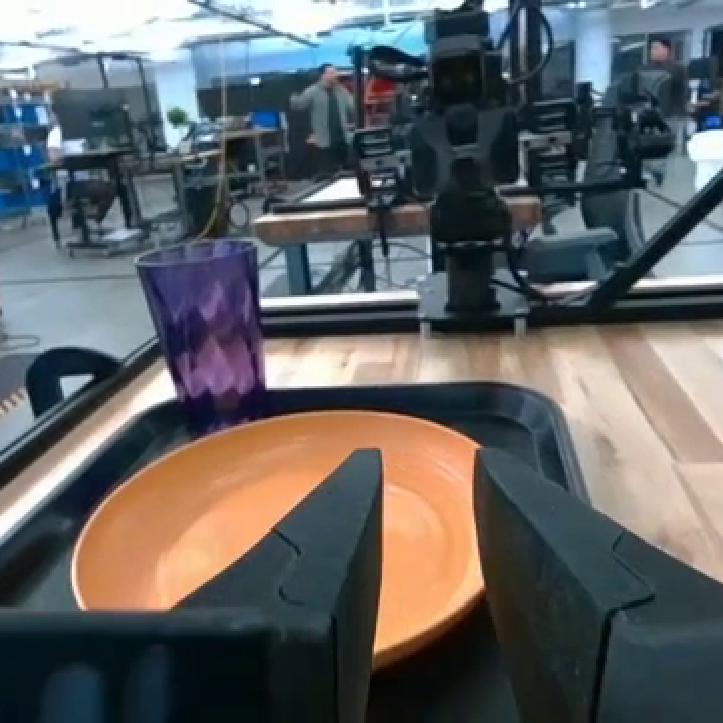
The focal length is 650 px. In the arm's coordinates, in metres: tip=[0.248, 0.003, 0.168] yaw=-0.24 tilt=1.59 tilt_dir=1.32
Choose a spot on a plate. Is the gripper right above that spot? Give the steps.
Plate: at (211, 507)
Going straight down, the gripper lands: below the picture
Gap right in the picture ≈ -0.137 m
Gap up in the picture ≈ 0.288 m
Picture right, in the arm's axes = (cos(yaw), sin(yaw)) = (cos(-0.24), sin(-0.24)) = (0.971, -0.238)
Picture up, in the arm's axes = (-sin(yaw), cos(yaw)) = (0.238, 0.971)
Move = gap right × picture right + gap up × picture up = -0.137 × (0.971, -0.238) + 0.288 × (0.238, 0.971) = (-0.064, 0.312) m
Goal = tip + move = (0.248, 0.003) + (-0.064, 0.312) = (0.184, 0.315) m
Distance to move = √((-0.064)² + 0.312²) = 0.318 m
Lined up (within 0.02 m)? 0.318 ≥ 0.02, so no
